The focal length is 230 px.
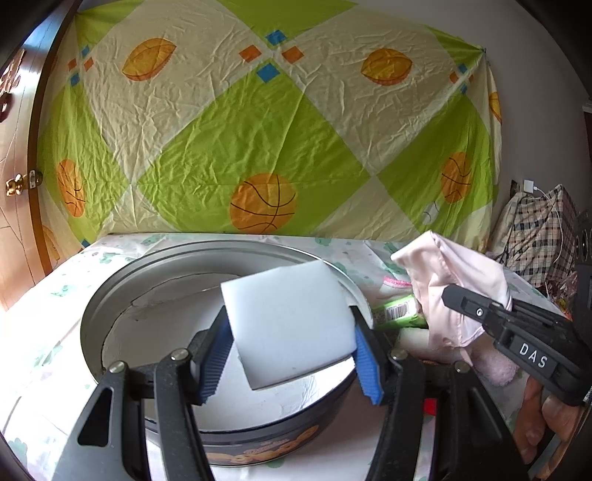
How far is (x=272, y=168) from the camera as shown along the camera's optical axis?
1.473 ft

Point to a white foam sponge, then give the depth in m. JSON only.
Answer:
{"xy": [289, 326], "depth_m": 0.096}

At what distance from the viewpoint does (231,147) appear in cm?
42.0

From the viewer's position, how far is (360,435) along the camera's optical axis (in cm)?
12.7

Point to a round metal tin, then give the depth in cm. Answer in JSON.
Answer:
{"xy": [110, 300], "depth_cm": 18.8}

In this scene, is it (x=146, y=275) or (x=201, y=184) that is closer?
(x=146, y=275)

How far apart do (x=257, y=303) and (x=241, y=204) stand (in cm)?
40.9

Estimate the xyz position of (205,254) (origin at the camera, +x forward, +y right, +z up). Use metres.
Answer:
(0.308, -0.119, -0.002)

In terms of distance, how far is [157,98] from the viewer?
13.59 inches

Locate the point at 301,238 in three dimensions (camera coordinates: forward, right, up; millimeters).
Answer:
(533, 28, 35)

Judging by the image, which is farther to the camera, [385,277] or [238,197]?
[238,197]

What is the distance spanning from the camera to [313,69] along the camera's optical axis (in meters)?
0.36

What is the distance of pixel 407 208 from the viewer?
0.54m

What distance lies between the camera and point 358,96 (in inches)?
15.58

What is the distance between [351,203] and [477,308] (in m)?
0.44

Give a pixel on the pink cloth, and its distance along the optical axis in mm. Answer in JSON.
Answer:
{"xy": [459, 281], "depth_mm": 134}

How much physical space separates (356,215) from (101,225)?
0.68 metres

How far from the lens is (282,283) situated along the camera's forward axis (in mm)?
109

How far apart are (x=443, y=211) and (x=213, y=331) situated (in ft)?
2.23

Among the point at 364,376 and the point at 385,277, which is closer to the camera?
the point at 364,376

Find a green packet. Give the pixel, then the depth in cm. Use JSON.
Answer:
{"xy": [400, 315], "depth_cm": 19.2}

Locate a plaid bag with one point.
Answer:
[540, 229]
